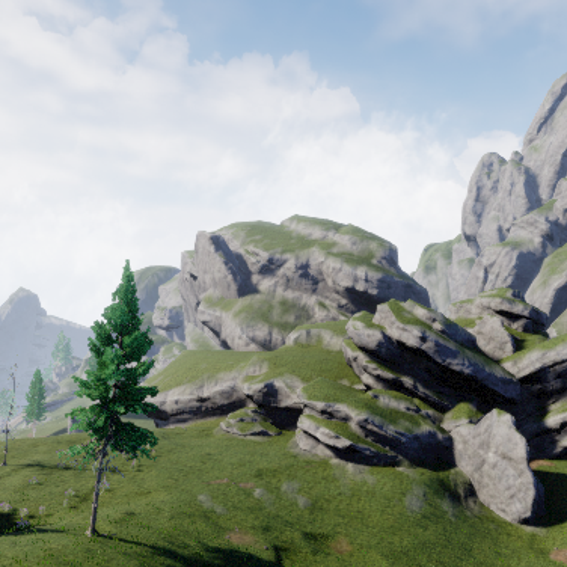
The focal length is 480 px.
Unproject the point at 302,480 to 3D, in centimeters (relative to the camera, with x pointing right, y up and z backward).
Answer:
(168, -1690, -4131)

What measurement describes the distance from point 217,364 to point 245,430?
1301cm

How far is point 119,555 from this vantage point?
2557cm

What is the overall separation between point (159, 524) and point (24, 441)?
73.0 feet

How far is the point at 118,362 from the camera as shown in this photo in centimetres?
2793

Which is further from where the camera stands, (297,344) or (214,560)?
(297,344)

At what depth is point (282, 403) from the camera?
54910 millimetres

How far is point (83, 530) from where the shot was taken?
92.8 feet

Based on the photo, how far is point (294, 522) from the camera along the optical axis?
34.9 m

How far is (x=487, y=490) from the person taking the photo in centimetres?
4322

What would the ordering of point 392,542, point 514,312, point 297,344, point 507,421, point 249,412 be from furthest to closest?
point 297,344 → point 514,312 → point 249,412 → point 507,421 → point 392,542

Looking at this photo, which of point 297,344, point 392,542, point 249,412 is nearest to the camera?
point 392,542

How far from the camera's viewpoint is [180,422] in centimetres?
5988

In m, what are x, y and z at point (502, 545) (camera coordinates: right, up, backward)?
(17.20, -20.55, -37.55)

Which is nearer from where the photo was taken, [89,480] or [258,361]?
[89,480]

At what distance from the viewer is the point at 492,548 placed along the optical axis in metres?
36.9

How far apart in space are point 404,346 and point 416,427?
27.4 ft

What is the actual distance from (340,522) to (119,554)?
1716 centimetres

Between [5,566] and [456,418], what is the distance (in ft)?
130

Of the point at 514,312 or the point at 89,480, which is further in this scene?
the point at 514,312

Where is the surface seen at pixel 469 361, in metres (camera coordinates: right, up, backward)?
(19.26, -8.16, -49.39)

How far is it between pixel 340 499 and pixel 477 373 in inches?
784

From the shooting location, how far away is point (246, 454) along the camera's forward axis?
45.2m
